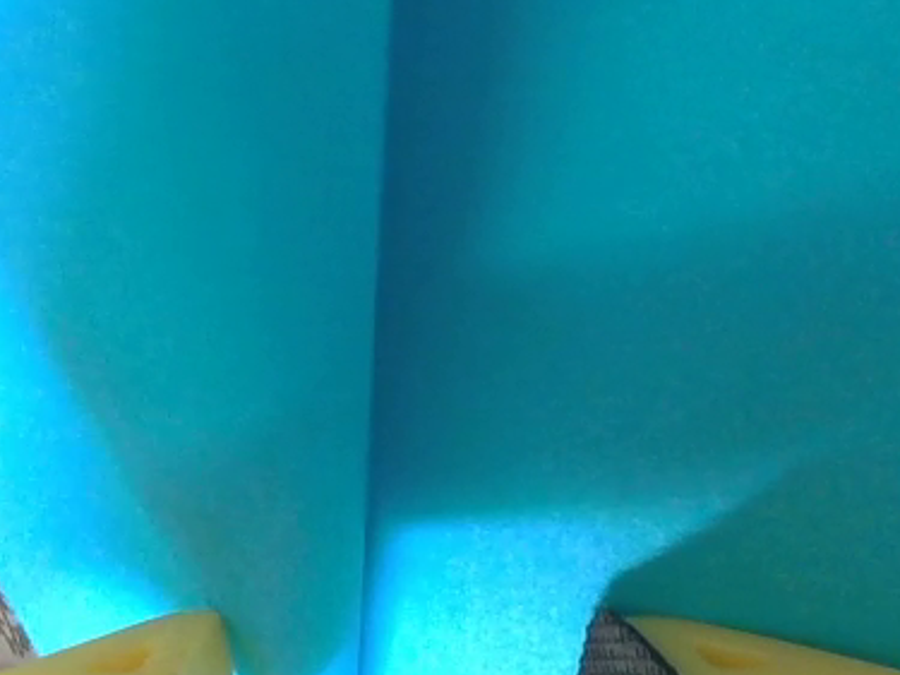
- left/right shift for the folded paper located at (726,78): right by 2 centimetres
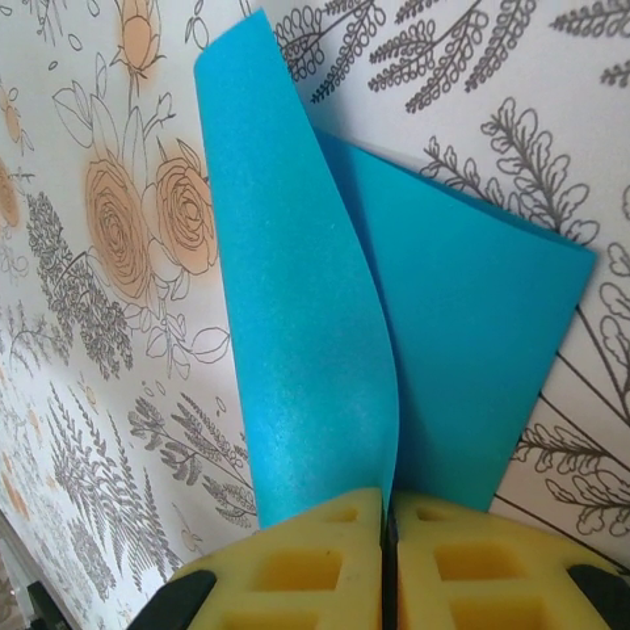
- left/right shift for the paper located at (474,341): right by 1 centimetre
